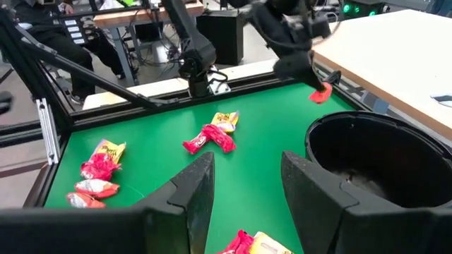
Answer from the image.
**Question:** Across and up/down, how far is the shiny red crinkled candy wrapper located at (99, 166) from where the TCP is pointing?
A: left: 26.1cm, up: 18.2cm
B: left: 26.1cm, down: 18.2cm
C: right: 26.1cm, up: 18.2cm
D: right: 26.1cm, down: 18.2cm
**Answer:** B

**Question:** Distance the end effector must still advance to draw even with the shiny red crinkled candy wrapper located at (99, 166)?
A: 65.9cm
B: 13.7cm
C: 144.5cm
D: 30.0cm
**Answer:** D

